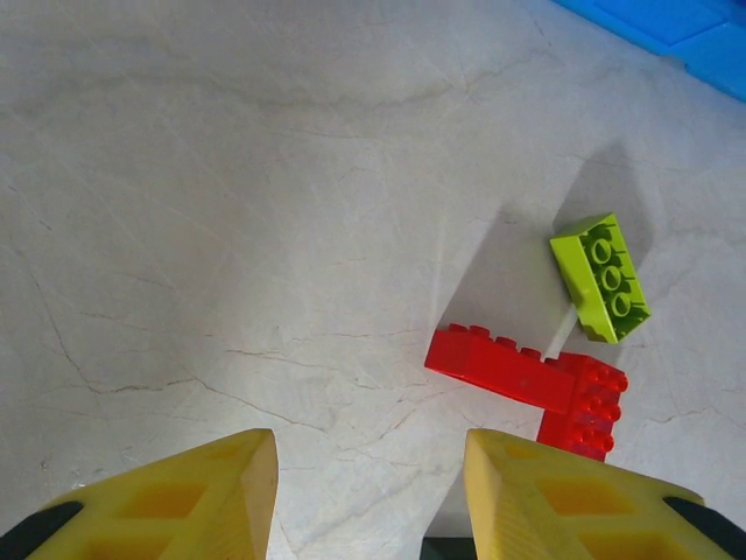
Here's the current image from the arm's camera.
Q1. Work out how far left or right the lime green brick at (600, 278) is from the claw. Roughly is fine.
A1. 12 cm right

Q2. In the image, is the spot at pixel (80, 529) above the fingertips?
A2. no

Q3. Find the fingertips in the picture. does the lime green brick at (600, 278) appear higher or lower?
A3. higher

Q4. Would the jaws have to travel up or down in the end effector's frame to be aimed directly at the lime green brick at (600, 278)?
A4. down

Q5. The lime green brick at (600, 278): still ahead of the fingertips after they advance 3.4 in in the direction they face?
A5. yes

